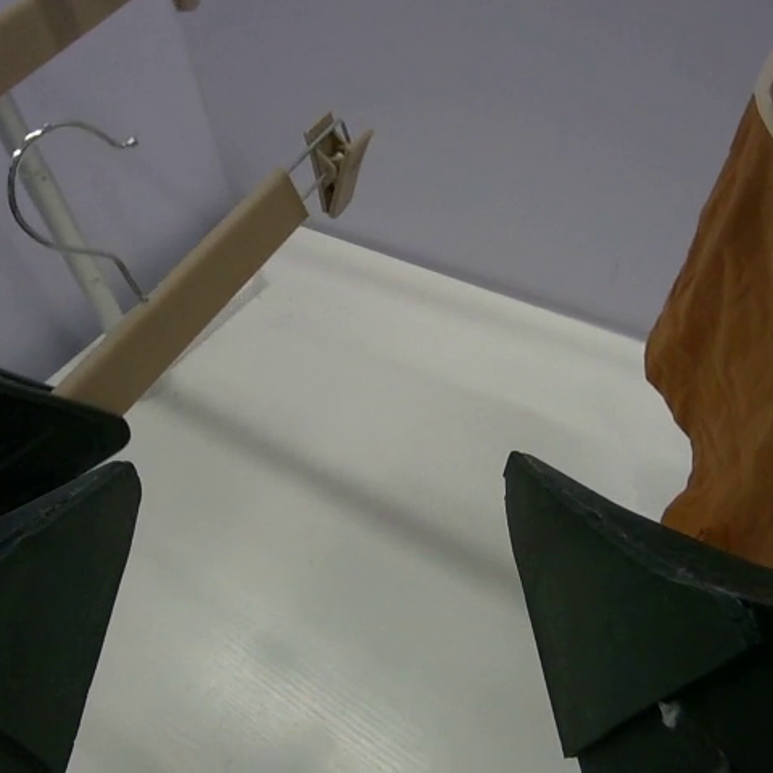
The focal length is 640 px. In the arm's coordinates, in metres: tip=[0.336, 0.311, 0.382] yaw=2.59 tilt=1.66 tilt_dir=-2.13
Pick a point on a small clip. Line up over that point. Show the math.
Small clip: pixel (335, 153)
Where the gripper would land: below the image
Gap right in the image ≈ -0.002 m
Gap up in the image ≈ 0.232 m
Image right, in the arm's axes = (cos(yaw), sin(yaw)) = (cos(2.59), sin(2.59)) = (-0.852, 0.524)
Image up, in the arm's axes = (-sin(yaw), cos(yaw)) = (-0.524, -0.852)
Move = gap right · image right + gap up · image up = -0.002 · (-0.852, 0.524) + 0.232 · (-0.524, -0.852) = (-0.120, -0.199) m
New position = tip + move = (0.336, 0.311) + (-0.120, -0.199) = (0.216, 0.112) m
Distance to move = √((-0.120)² + (-0.199)²) = 0.232 m
Already lined up (within 0.02 m)? 0.232 ≥ 0.02, so no
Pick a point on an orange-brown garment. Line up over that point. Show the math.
Orange-brown garment: pixel (751, 338)
Where the gripper would land: below the image
Gap right in the image ≈ 0.182 m
Gap up in the image ≈ 0.131 m
Image right, in the arm's axes = (cos(yaw), sin(yaw)) = (cos(2.59), sin(2.59)) = (-0.852, 0.524)
Image up, in the arm's axes = (-sin(yaw), cos(yaw)) = (-0.524, -0.852)
Move = gap right · image right + gap up · image up = 0.182 · (-0.852, 0.524) + 0.131 · (-0.524, -0.852) = (-0.224, -0.016) m
New position = tip + move = (0.336, 0.311) + (-0.224, -0.016) = (0.112, 0.295) m
Distance to move = √((-0.224)² + (-0.016)²) = 0.225 m
Already lined up (within 0.02 m)? 0.225 ≥ 0.02, so no
